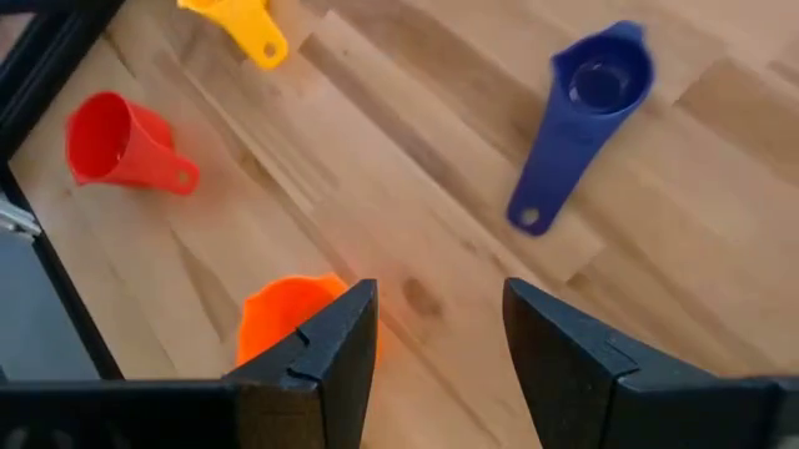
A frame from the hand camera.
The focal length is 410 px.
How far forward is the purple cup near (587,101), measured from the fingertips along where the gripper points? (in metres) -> 0.168 m
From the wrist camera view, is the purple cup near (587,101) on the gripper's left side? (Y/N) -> N
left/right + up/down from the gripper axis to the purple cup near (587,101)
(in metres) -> right by 0.102 m, then up by 0.040 m
